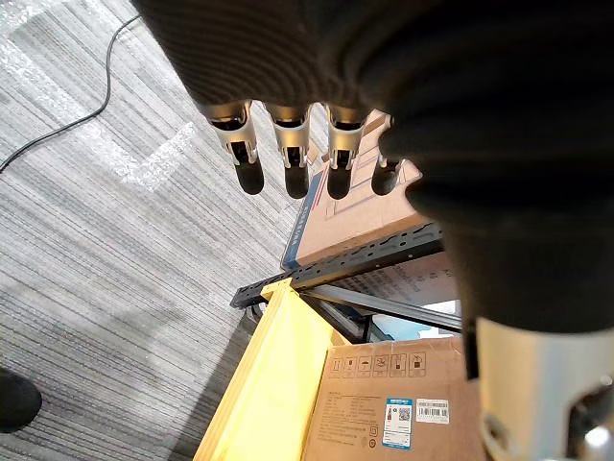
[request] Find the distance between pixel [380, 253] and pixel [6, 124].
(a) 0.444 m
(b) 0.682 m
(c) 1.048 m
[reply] (b) 0.682 m
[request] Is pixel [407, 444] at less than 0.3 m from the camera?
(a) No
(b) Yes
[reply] (a) No
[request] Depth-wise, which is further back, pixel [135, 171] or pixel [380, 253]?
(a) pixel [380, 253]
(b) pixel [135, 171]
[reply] (b) pixel [135, 171]
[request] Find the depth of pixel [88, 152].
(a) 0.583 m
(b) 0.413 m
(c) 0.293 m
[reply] (a) 0.583 m
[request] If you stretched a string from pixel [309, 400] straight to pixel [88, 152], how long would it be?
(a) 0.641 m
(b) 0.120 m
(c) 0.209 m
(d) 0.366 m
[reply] (a) 0.641 m
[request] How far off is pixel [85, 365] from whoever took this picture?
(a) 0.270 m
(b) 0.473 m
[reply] (b) 0.473 m
